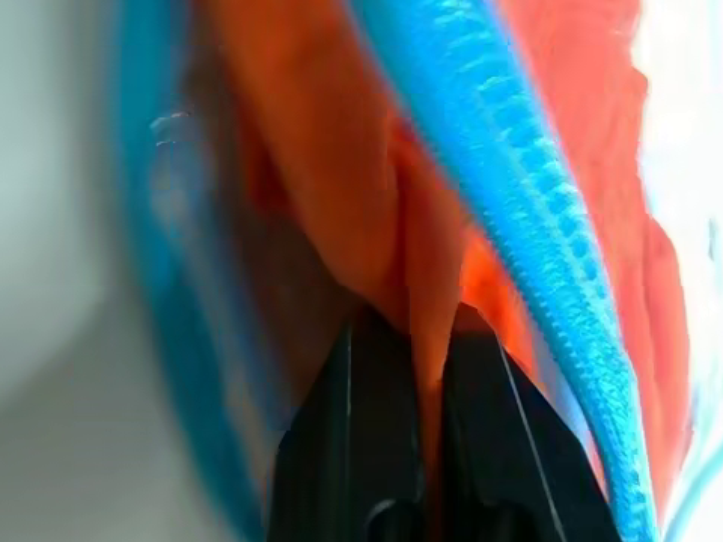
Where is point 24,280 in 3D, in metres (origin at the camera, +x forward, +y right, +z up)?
(0.087, -0.049, -0.001)

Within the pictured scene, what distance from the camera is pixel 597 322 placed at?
0.082 metres

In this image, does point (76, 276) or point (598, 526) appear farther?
point (76, 276)

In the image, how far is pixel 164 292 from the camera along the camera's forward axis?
0.299 ft

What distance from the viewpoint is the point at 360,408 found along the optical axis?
0.063 meters

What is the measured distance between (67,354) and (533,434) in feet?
0.222

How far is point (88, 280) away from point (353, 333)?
46 millimetres

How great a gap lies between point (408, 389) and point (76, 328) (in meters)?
0.055

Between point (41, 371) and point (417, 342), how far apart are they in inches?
2.22

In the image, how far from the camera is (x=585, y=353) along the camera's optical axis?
0.082m

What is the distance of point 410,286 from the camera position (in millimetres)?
73

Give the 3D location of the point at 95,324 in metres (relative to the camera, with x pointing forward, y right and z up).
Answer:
(0.091, -0.041, -0.008)

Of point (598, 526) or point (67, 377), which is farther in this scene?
point (67, 377)

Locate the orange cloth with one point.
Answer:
[335,202]

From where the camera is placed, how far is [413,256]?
0.074m

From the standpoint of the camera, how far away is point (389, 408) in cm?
6.3

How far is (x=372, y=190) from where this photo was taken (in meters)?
0.075
